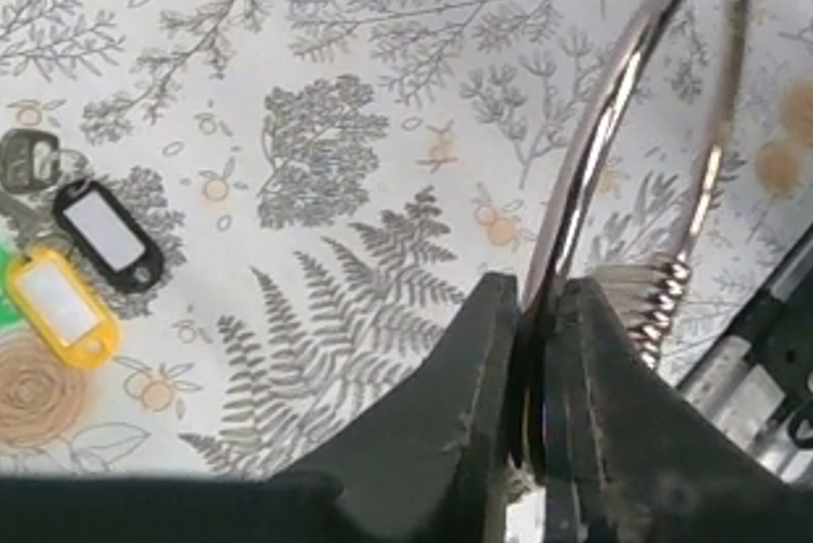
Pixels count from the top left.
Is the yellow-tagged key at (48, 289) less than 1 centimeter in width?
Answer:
no
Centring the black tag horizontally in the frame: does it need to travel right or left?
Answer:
right
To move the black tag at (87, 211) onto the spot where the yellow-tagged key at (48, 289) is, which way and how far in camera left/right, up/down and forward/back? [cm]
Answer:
left by 0.8, down by 2.8, back by 1.4
